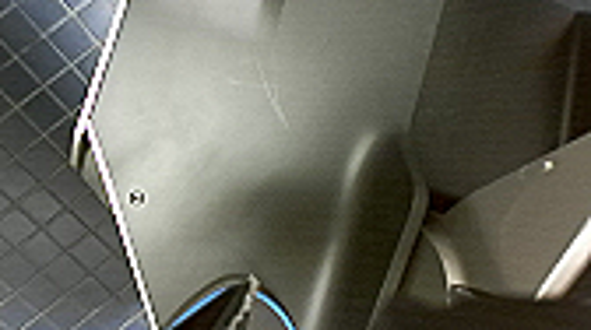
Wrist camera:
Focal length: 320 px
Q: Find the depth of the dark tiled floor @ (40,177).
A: 481mm.
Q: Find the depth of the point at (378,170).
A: 230mm.
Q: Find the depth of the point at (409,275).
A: 210mm.
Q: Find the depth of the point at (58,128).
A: 474mm.
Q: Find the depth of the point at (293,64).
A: 232mm.
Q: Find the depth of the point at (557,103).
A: 320mm.
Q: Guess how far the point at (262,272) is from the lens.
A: 229mm.
